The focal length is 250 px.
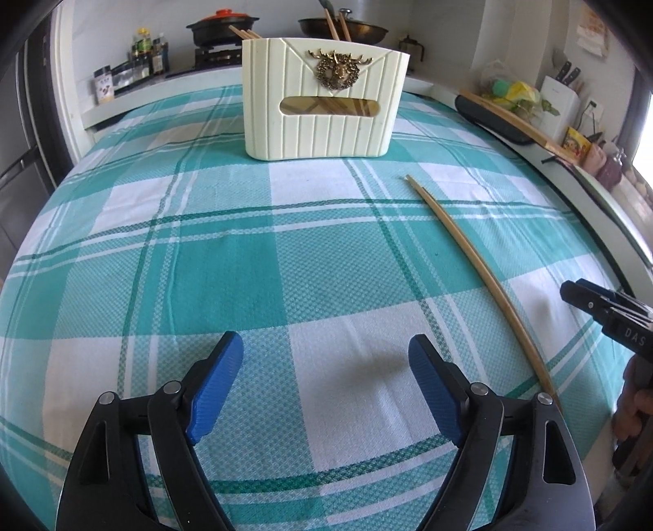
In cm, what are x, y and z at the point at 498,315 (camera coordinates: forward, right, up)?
(14.1, 11.9, -3.1)

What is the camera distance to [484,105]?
42.9 centimetres

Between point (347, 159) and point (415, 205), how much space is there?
3.60 inches

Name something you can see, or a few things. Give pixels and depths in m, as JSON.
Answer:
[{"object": "teal checked tablecloth", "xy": [229, 262], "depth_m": 0.149}, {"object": "cream ribbed utensil holder", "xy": [323, 102], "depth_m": 0.194}]

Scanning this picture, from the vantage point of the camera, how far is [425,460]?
3.39 inches

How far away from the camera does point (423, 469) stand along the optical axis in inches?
3.28

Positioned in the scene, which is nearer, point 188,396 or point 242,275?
point 188,396

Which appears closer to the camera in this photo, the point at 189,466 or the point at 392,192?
the point at 189,466

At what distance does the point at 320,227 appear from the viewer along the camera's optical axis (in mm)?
176

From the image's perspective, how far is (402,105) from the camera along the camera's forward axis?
1.528ft

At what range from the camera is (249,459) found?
0.273 feet

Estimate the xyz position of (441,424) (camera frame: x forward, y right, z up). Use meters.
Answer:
(0.070, 0.041, -0.054)

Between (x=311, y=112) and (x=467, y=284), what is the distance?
19.6 cm

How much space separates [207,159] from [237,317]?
19.1 cm

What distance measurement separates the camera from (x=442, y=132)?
1.231 ft

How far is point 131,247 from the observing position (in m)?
0.148

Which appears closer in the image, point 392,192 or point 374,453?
point 374,453

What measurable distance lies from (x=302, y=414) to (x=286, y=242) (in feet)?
0.347
